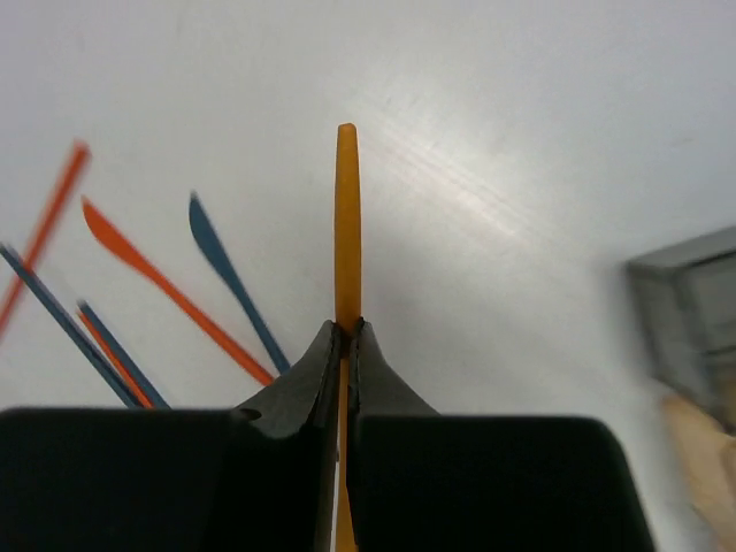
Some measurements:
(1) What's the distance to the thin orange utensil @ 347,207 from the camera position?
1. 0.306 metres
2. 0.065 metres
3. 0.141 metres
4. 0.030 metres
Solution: 3
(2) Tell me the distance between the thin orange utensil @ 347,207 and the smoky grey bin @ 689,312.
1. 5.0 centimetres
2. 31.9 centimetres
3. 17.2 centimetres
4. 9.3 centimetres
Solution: 3
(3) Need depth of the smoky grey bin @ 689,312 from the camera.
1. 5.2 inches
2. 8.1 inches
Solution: 2
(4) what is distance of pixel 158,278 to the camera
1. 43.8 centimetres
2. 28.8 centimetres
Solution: 2
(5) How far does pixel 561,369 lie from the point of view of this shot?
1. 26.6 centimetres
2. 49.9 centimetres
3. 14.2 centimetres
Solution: 1
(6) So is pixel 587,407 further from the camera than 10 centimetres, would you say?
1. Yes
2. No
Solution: 1
